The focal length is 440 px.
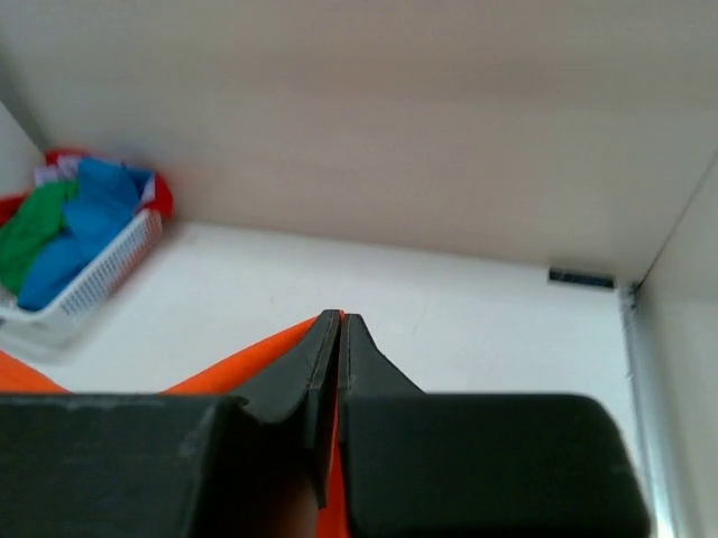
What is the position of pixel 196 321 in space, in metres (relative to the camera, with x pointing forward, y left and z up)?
(0.787, 0.292, -0.081)

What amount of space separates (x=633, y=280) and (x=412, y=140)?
46.2 centimetres

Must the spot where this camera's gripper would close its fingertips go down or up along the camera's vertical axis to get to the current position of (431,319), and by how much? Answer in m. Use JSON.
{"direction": "down", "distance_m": 0.058}

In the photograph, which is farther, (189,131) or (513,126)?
(189,131)

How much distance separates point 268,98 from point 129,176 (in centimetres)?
36.9

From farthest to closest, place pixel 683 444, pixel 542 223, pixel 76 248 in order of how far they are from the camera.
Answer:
pixel 76 248
pixel 542 223
pixel 683 444

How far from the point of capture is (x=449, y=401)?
0.03m

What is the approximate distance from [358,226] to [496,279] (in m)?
0.27

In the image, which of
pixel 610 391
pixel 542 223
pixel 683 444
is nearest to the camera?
pixel 683 444

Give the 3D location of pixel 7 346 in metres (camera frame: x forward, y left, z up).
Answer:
(0.791, 0.642, -0.130)

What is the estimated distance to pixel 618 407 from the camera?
61.2 centimetres

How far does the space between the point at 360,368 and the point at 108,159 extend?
0.99 m

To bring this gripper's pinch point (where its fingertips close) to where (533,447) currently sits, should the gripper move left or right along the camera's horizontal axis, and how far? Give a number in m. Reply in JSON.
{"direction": "right", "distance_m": 0.019}

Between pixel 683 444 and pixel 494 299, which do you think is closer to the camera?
pixel 683 444

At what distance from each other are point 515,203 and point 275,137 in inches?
16.24

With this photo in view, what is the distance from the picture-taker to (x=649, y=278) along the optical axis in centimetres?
72.8

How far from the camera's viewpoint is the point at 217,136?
0.77 metres

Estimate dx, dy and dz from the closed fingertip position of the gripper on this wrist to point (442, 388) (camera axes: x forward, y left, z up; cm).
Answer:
(50.9, -13.1, -15.3)

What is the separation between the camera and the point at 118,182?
85.2cm

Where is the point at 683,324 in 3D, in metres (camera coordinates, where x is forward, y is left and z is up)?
(0.600, -0.448, -0.067)

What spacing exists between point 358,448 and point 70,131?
1.05m

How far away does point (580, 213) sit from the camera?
69.3 cm

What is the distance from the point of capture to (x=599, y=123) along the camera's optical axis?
578 mm

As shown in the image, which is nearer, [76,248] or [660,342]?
[660,342]

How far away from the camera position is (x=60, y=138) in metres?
0.89

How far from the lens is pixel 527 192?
69.0 cm

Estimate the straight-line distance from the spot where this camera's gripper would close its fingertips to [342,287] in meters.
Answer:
0.65
